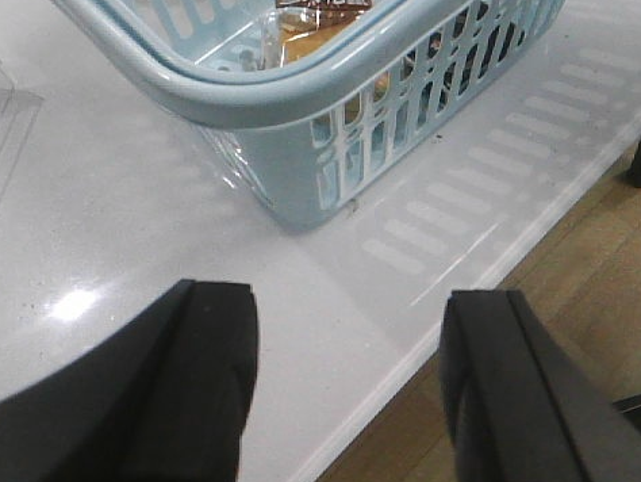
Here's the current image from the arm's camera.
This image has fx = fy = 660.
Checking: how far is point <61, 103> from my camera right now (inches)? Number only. 19.2
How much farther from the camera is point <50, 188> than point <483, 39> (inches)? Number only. 3.3
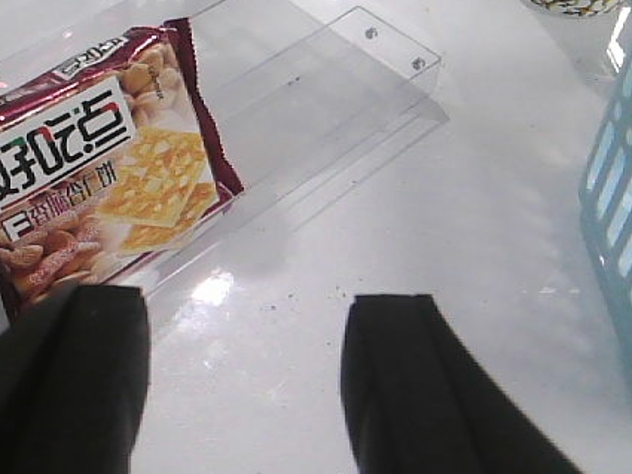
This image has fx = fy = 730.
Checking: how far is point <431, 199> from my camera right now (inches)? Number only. 18.2
